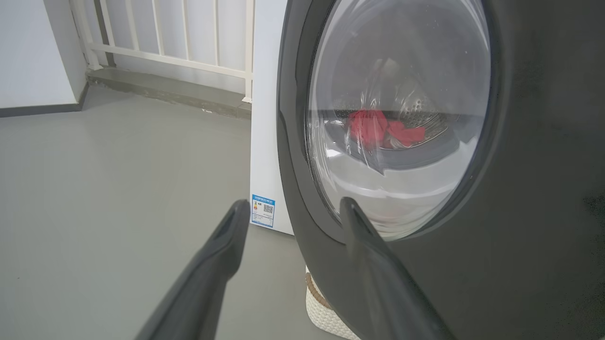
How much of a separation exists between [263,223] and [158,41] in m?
1.149

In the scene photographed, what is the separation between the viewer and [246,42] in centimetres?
109.1

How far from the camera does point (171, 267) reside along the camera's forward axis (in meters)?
0.541

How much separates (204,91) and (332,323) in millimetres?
1236

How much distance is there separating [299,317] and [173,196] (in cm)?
52.8

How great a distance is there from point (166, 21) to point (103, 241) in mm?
1060

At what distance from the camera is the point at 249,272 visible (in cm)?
56.4

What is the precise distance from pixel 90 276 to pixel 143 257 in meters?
0.107

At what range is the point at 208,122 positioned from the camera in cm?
115.9

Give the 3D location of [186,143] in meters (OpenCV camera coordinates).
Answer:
(-0.498, -0.088, 0.999)

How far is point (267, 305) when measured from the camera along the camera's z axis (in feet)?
1.661

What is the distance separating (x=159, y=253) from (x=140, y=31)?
119.2 centimetres

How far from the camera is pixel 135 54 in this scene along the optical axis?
1234 mm

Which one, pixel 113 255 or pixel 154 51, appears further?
pixel 154 51

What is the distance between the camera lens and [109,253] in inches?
21.62

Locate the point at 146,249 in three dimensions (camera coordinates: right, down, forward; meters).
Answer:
(-0.391, 0.216, 0.574)

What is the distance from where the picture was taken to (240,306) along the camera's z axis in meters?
0.495

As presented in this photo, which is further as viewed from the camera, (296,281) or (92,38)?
(92,38)

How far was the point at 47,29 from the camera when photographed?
3.098 ft

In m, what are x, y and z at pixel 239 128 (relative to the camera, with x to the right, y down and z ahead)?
(-0.310, -0.179, 1.157)
